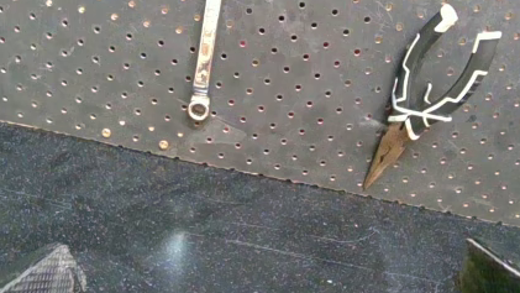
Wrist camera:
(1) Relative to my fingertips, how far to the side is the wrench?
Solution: left 69 mm
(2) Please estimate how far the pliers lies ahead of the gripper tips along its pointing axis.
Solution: 217 mm
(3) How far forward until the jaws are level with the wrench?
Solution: 241 mm
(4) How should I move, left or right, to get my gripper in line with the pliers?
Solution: right
